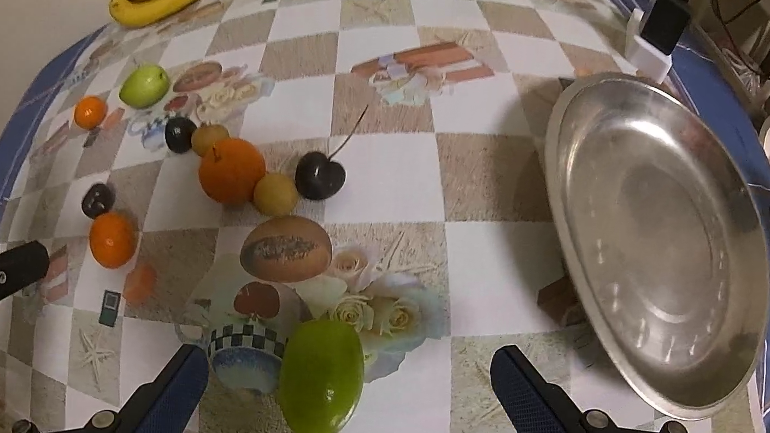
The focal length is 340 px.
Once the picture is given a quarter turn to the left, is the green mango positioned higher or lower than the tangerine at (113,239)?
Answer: higher
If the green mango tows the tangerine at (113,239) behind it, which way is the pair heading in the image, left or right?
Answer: right
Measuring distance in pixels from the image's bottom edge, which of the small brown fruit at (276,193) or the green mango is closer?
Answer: the green mango
